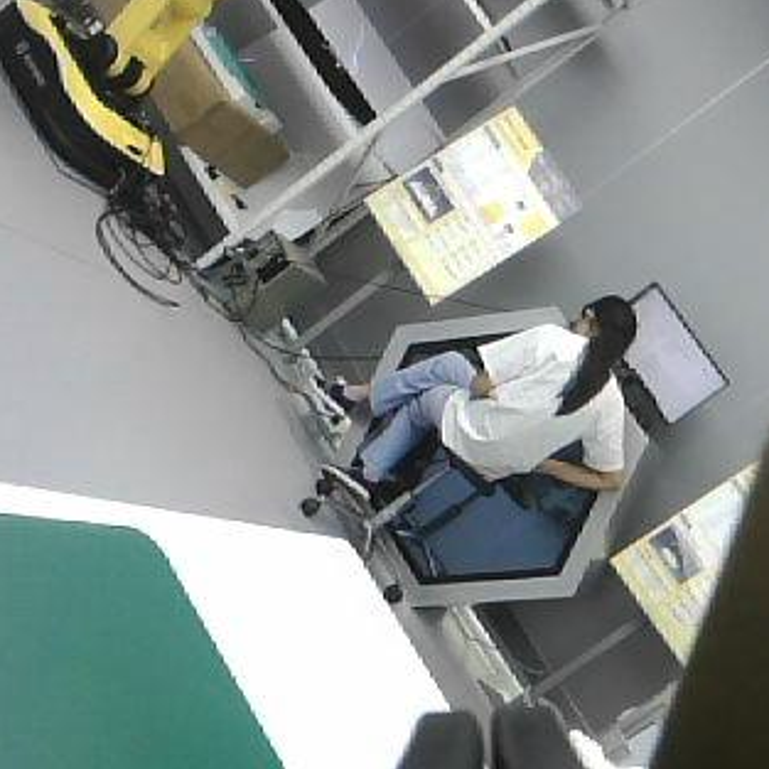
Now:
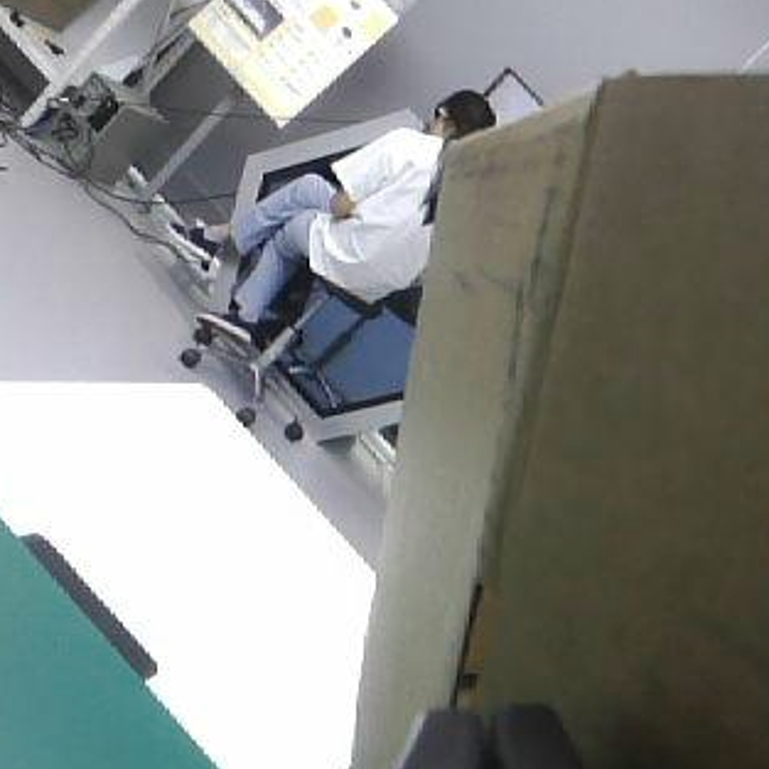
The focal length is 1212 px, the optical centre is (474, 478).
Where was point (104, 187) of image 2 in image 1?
[258, 334]
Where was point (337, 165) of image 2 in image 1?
[483, 348]
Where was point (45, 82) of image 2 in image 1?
[225, 231]
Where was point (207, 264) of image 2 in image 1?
[338, 419]
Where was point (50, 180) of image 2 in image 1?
[213, 321]
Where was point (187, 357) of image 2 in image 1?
[308, 506]
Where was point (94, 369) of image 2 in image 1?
[223, 502]
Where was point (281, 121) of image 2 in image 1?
[433, 299]
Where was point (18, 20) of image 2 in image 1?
[212, 173]
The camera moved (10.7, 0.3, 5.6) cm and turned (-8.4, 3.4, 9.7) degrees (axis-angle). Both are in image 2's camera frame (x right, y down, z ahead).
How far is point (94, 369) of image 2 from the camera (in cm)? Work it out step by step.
Match in image 1: (223, 502)
Lens distortion: small
Corrected for the turn = (223, 502) rotated by (8.4, -3.4, -9.7) degrees = (138, 373)
Parallax in x = 138 - 94 = 44 px
Pixels from centre = 138 - 474 = -336 px
Depth = (focal length × move right - pixels from centre × move ahead) / parallax = (1212 × 10.7 - (-336) × 5.6) / 44 = (12968.4 - (-1881.6)) / 44 = 14850 / 44 = 337.5 cm
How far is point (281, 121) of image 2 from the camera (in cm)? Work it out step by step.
Match in image 1: (433, 299)
Lens distortion: small
Corrected for the turn = (433, 299) rotated by (8.4, -3.4, -9.7) degrees = (312, 128)
Parallax in x = 312 - 281 = 31 px
Pixels from centre = 312 - 474 = -162 px
Depth = (focal length × move right - pixels from centre × move ahead) / parallax = (1212 × 10.7 - (-162) × 5.6) / 31 = (12968.4 - (-907.2)) / 31 = 13875.6 / 31 = 447.6 cm
